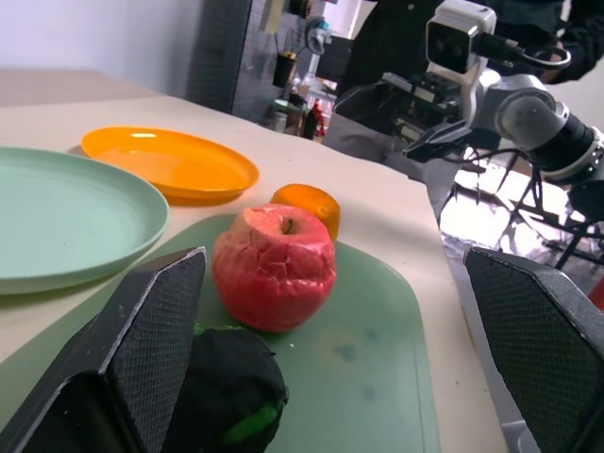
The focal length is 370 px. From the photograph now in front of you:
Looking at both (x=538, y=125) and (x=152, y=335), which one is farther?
(x=538, y=125)

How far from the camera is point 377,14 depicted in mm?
877

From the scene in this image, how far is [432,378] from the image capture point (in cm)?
23.9

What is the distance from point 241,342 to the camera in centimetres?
14.2

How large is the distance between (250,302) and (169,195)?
21.0cm

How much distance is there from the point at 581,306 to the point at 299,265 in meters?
0.150

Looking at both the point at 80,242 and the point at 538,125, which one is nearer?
the point at 80,242

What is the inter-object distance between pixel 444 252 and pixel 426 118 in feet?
0.537

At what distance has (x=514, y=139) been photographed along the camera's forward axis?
37.7cm

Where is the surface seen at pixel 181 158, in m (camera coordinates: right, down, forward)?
(-0.159, -0.093, 0.491)

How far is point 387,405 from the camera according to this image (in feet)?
0.683

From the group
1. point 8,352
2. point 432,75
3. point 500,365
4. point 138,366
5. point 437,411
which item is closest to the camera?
point 138,366

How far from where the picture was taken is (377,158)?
0.908m

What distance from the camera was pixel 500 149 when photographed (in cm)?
40.5

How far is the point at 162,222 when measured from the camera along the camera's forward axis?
11.21 inches

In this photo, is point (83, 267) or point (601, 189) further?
point (601, 189)

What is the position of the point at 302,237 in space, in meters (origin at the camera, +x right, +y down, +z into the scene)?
(0.000, 0.005, 0.216)

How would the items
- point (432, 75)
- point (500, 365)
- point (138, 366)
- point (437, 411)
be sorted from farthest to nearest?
point (432, 75) > point (437, 411) > point (500, 365) > point (138, 366)

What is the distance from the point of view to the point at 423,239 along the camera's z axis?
1.496ft

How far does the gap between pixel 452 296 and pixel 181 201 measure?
0.277 m

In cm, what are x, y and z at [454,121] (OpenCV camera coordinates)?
(14.6, -10.3, 35.4)

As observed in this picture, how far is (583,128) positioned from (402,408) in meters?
0.337
